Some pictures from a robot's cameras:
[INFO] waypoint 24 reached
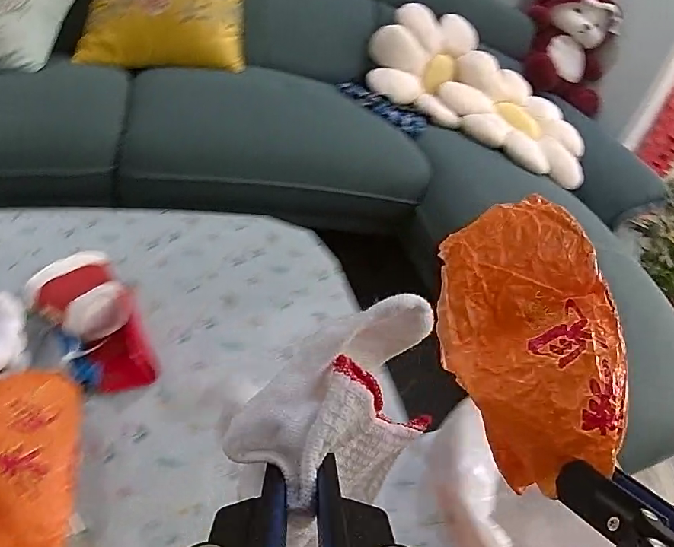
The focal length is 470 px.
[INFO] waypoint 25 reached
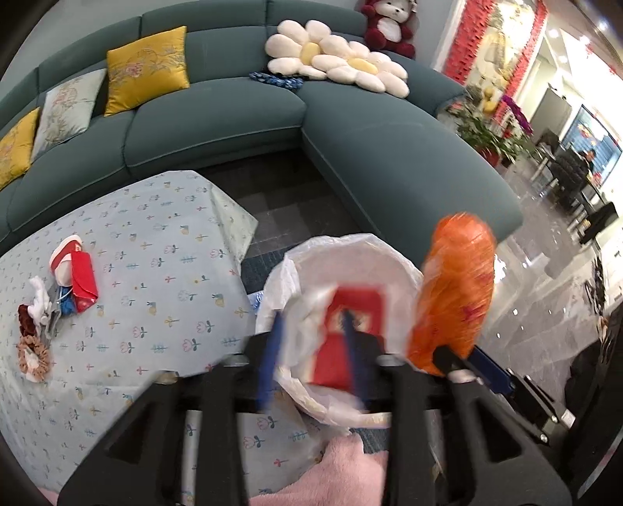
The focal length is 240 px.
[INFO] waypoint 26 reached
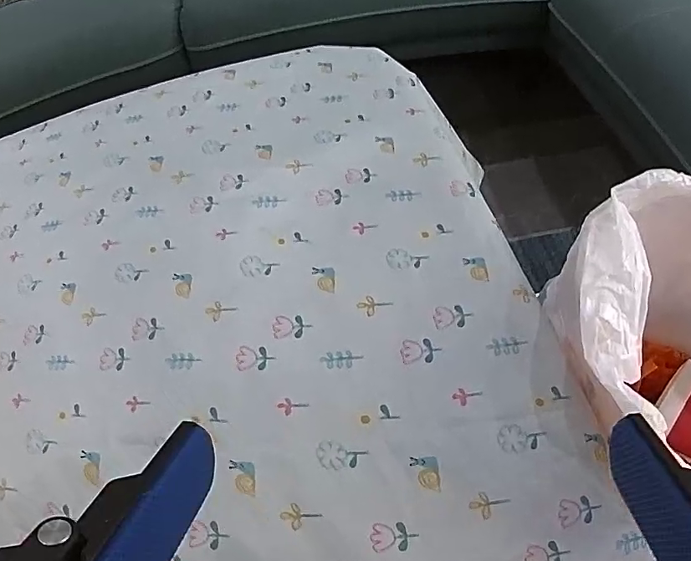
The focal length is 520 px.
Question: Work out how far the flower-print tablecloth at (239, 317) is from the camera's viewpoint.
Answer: 12.6 in.

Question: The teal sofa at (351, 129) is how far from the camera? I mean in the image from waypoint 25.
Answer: 27.2 in.

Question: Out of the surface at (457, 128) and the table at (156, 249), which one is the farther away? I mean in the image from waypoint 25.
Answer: The surface at (457, 128).

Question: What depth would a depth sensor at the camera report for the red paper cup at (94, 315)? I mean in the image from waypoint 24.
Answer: 13.7 in.

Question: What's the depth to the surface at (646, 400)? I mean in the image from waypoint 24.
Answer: 27.7 in.

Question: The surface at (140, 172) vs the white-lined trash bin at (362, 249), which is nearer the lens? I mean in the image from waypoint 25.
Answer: The white-lined trash bin at (362, 249).

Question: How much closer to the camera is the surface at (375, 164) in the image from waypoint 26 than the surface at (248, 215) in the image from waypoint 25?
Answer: 7.4 in.

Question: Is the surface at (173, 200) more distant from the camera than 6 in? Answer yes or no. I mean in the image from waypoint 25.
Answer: Yes.

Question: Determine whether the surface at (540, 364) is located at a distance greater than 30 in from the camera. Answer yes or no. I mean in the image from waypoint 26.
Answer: No.

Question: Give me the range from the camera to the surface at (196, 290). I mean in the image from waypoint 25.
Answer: 11.4 in.

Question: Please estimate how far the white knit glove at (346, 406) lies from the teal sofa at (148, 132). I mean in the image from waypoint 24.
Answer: 33.8 in.

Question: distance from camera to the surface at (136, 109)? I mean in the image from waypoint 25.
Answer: 28.2 in.

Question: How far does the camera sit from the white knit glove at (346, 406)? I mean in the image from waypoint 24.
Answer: 4.8 in.

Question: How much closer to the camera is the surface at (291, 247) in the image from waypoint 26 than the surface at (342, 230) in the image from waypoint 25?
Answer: 24.7 in.

